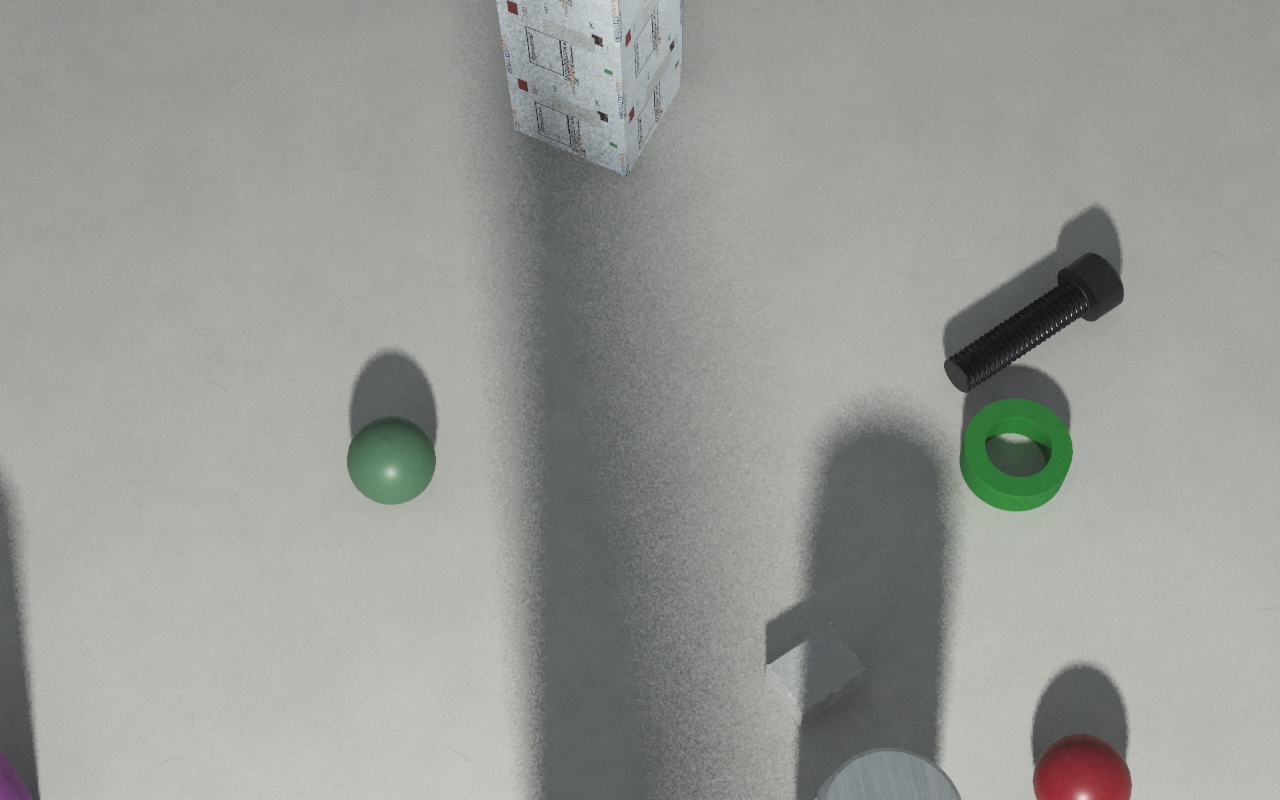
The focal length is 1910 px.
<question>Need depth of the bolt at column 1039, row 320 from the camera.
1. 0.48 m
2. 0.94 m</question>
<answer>2.</answer>
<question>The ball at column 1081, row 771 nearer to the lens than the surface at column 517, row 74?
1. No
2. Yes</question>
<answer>2.</answer>
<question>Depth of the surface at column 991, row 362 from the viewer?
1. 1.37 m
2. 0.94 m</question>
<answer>2.</answer>
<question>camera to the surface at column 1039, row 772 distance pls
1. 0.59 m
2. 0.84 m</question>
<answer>2.</answer>
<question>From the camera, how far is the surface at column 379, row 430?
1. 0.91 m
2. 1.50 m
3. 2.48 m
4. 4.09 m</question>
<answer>1.</answer>
